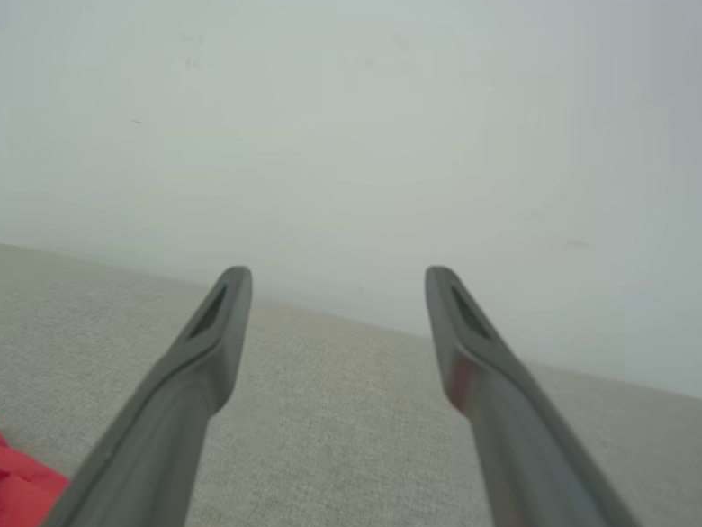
sensor-to-spot at x=11, y=509 distance (millimeters) = 219
3D distance between the spot at x=11, y=509 and the spot at x=696, y=166 (millimeters) = 671
the spot at x=455, y=9 depth from viewpoint (millimeters) = 502
estimated depth of the spot at x=696, y=166 (millimeters) = 492
distance camera to the spot at x=568, y=207 (millimeters) = 546
the spot at x=413, y=25 camera distance (millimeters) = 520
